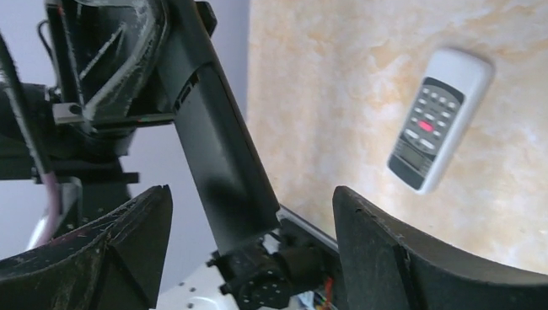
### Quick one: depth of the surface at (111, 50) (cm)? Digits only.
17.4

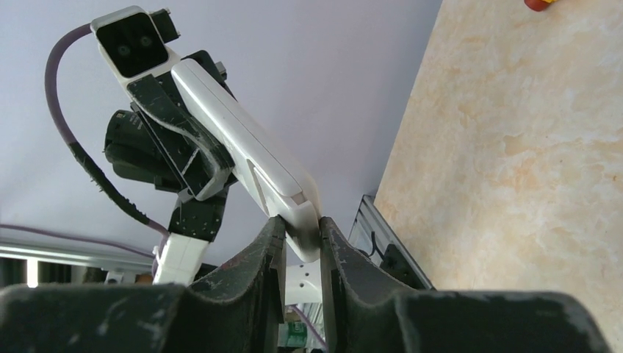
### Quick one: depth of the surface at (117, 18) (cm)? Digits only.
23.3

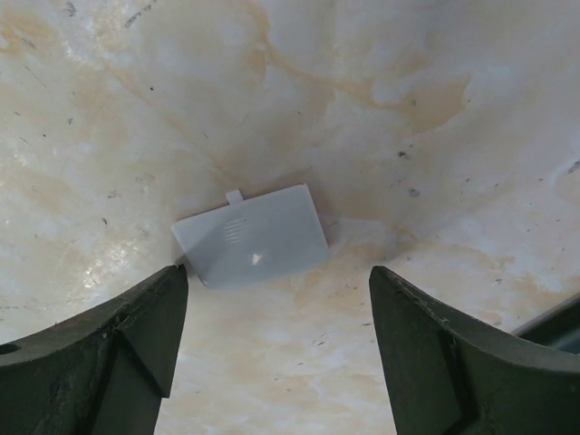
### Quick one: depth of the surface at (193, 117) (cm)? Digits only.
11.4

